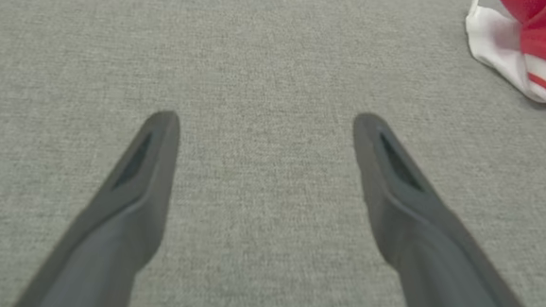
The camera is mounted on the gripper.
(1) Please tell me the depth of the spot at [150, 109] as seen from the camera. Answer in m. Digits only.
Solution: 0.195
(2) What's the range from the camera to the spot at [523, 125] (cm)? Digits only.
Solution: 22.6
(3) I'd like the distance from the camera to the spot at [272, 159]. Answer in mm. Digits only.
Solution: 186
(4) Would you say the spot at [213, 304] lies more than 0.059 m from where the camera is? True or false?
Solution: True
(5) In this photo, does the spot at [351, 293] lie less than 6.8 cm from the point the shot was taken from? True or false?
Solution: False
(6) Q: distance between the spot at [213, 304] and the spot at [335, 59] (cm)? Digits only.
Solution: 14.3
